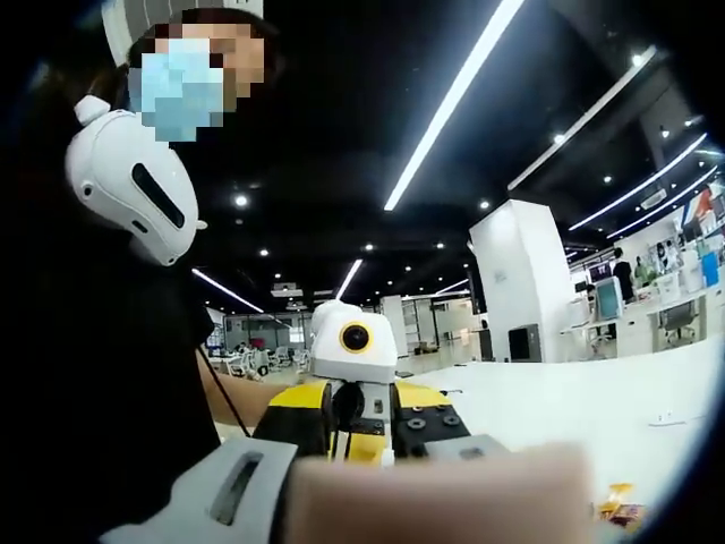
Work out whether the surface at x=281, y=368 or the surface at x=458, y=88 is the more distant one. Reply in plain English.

Measured from the camera, the farther of the surface at x=281, y=368 and the surface at x=458, y=88 is the surface at x=281, y=368.

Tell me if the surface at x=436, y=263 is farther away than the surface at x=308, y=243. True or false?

True.

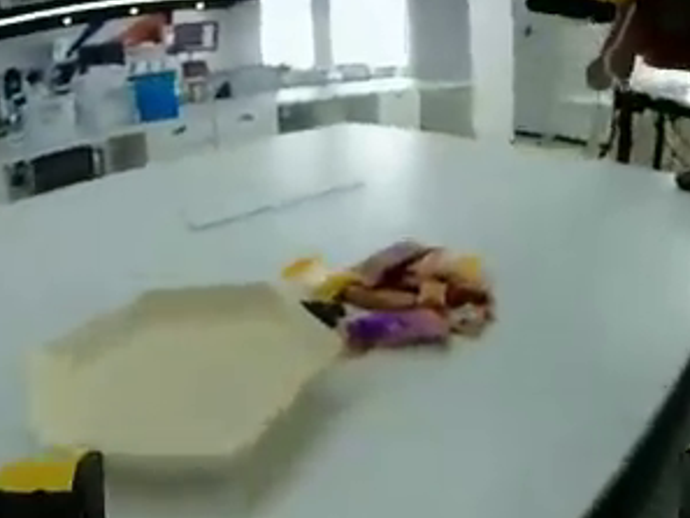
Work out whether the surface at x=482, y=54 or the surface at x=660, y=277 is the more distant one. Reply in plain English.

Measured from the camera, the farther of the surface at x=482, y=54 and the surface at x=660, y=277 is the surface at x=482, y=54.

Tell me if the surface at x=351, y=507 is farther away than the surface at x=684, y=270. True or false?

False.

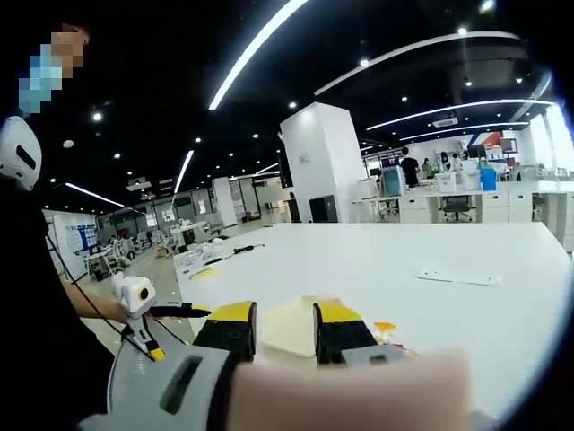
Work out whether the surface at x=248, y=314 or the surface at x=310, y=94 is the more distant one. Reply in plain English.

Measured from the camera, the farther of the surface at x=248, y=314 and the surface at x=310, y=94 is the surface at x=310, y=94.

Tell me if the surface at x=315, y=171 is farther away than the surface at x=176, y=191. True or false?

False.

